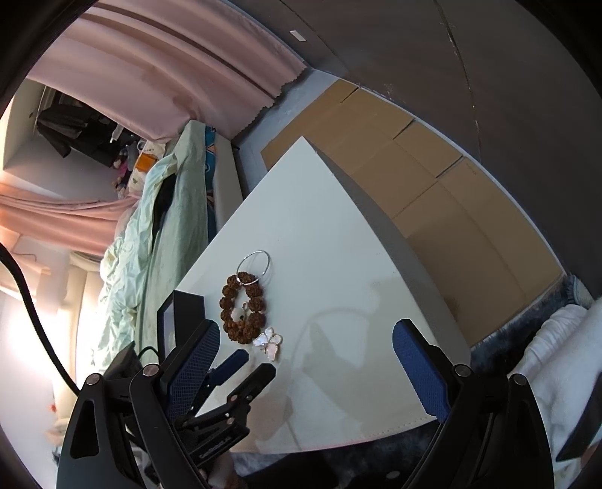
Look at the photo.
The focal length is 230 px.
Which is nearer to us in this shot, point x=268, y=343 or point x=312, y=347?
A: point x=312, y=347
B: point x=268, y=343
A
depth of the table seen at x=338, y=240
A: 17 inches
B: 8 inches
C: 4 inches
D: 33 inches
B
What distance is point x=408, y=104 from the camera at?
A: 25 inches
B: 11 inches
A
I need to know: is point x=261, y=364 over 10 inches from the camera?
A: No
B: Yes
A
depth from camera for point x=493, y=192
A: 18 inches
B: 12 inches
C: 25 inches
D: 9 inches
A
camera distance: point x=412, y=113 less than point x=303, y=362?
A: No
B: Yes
A
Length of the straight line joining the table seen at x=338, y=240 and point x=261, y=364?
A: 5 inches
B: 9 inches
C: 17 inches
A
